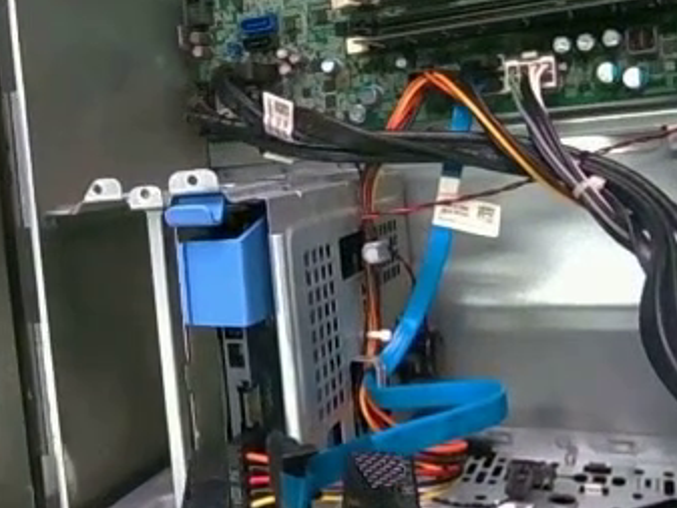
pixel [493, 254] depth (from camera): 37.1 centimeters.
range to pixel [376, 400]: 28.9 centimeters.
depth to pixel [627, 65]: 31.9 centimeters.
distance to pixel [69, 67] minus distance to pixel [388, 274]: -5.4 centimeters.
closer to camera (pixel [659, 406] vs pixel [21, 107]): Pixel [21, 107].
